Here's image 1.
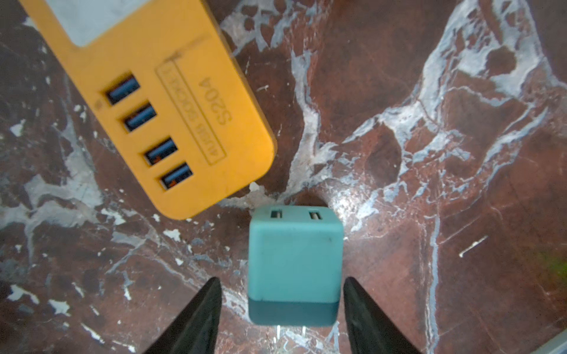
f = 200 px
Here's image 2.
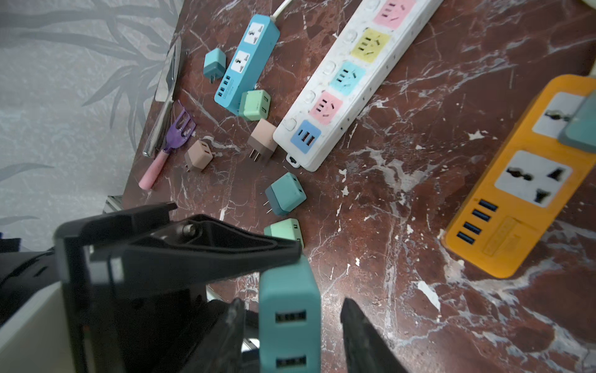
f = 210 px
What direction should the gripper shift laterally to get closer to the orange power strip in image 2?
right
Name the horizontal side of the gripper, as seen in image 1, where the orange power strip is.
left
